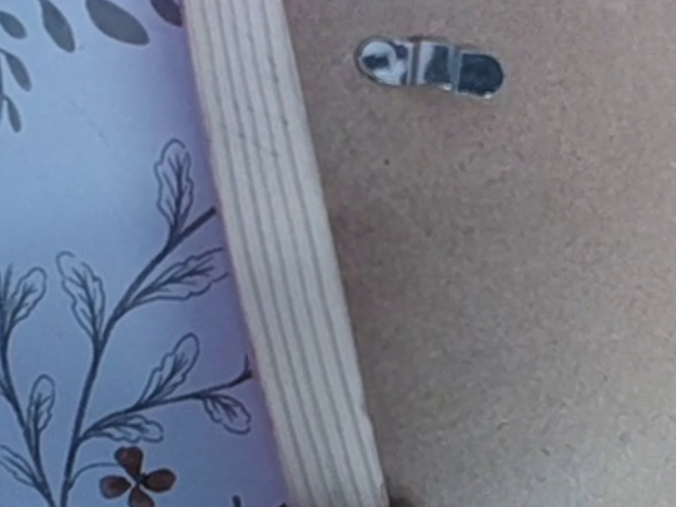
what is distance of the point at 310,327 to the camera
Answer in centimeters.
About 8.9 centimeters.
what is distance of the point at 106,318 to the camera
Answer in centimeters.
About 9.8 centimeters.
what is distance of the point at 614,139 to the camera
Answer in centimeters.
About 10.8 centimeters.
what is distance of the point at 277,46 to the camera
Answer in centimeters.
About 8.8 centimeters.
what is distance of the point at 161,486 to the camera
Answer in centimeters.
About 9.9 centimeters.
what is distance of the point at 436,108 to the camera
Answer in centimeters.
About 10.3 centimeters.
